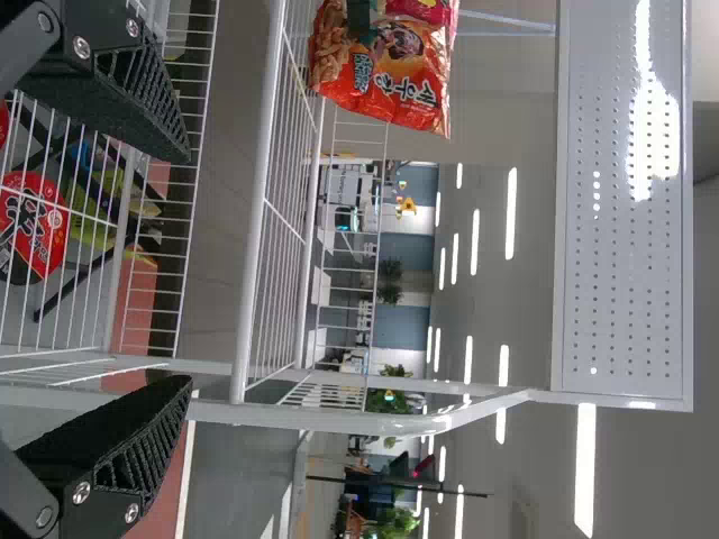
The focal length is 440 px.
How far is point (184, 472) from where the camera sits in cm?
251.9

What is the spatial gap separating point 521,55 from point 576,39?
120.8 cm

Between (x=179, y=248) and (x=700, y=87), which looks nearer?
(x=179, y=248)

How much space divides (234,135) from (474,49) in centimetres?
128.9

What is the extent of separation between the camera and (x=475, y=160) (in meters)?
2.372

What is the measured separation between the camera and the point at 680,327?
1.960 ft

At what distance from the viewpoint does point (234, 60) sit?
78.2cm

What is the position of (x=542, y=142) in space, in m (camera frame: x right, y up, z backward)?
(0.840, 0.593, -2.086)

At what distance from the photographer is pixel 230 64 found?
0.764 meters

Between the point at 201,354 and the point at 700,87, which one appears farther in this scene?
the point at 700,87

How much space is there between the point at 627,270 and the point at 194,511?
114.15 inches

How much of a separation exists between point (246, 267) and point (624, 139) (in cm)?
56.7

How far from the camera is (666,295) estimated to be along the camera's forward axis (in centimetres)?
60.2

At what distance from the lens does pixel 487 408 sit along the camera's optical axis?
17.84 inches

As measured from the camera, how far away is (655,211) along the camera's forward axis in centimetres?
61.5

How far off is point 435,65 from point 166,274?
1.537ft

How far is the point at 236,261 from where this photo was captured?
83.6 centimetres

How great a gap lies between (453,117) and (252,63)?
1.228 metres

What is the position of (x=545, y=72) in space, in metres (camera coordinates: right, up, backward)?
(0.697, 0.753, -1.694)

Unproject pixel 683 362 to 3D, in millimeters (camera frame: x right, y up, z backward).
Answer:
(431, -129, -593)

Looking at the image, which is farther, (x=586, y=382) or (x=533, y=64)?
(x=533, y=64)
